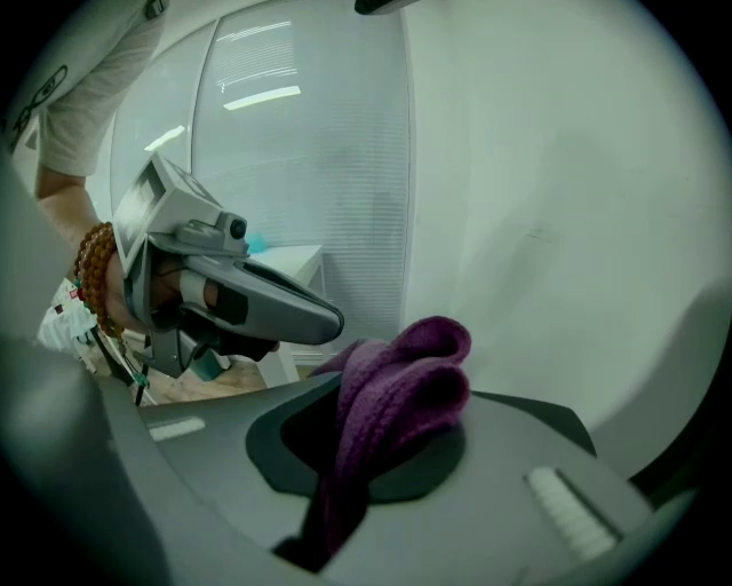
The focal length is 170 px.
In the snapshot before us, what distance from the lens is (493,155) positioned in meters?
0.479

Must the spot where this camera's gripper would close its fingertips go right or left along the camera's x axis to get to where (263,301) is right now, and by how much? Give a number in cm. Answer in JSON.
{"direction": "left", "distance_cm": 4.9}

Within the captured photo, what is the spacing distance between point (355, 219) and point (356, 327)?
0.565m

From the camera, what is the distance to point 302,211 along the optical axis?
2.285ft

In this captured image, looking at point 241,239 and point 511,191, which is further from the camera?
point 511,191

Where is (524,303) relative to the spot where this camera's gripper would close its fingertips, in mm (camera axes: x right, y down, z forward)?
(533, -2, 336)

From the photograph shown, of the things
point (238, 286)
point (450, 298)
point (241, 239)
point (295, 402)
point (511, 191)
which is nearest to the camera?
point (295, 402)

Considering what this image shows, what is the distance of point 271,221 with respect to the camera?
0.705 meters

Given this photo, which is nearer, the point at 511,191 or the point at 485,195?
the point at 511,191

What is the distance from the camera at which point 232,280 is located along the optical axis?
0.084m

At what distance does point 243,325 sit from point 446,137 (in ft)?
3.086

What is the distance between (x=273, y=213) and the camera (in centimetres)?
69.2

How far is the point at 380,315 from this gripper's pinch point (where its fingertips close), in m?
0.815

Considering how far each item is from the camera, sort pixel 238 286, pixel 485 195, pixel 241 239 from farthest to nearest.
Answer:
pixel 485 195 > pixel 241 239 > pixel 238 286

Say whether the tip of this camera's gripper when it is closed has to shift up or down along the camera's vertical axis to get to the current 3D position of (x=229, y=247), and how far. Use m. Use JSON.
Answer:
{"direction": "up", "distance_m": 0.086}

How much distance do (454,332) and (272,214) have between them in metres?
0.846

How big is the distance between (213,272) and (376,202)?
72.6cm

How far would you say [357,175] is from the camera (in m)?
0.648

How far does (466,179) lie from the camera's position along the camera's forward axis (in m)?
0.639

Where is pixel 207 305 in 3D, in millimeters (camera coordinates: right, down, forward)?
(-97, 10, 85)

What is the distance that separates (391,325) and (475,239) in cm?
60.6

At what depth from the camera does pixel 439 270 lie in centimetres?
80.7

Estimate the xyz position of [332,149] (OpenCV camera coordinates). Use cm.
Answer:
(-13.1, -58.0, 59.9)

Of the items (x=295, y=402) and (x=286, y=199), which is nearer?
(x=295, y=402)

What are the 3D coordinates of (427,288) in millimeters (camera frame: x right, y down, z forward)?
(322, 3, 843)

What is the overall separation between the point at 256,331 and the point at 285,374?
0.779 feet

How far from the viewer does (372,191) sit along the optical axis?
2.219 feet
